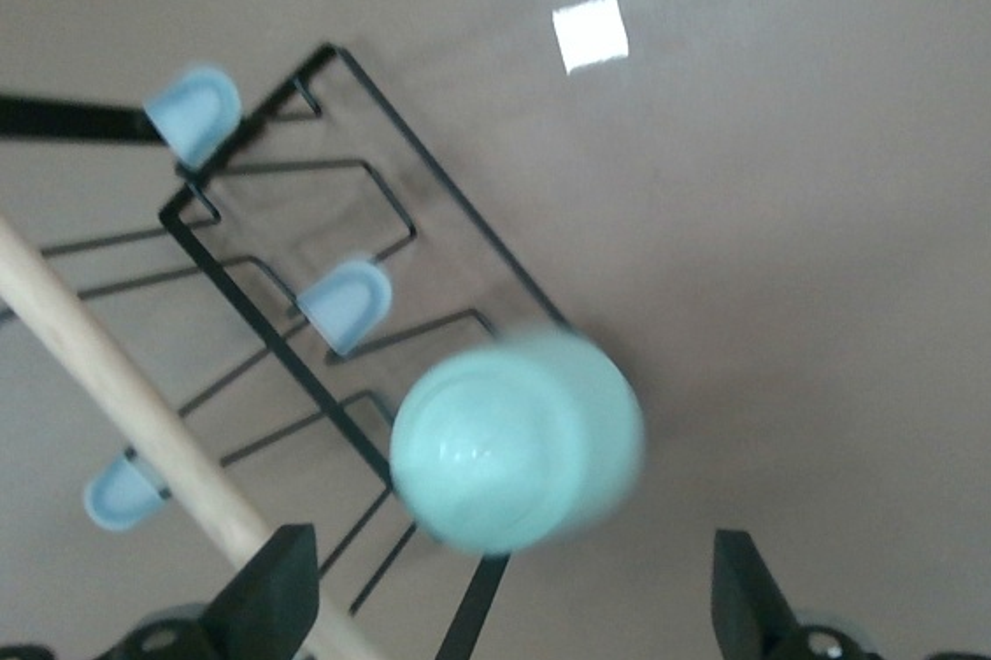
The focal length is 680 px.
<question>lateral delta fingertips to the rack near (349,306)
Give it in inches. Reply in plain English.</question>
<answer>It comes to 1.8 in to the left.</answer>
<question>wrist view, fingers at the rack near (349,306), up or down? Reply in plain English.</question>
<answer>It's up.</answer>
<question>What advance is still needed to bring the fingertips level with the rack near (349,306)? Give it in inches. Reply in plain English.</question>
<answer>0.8 in ahead.</answer>
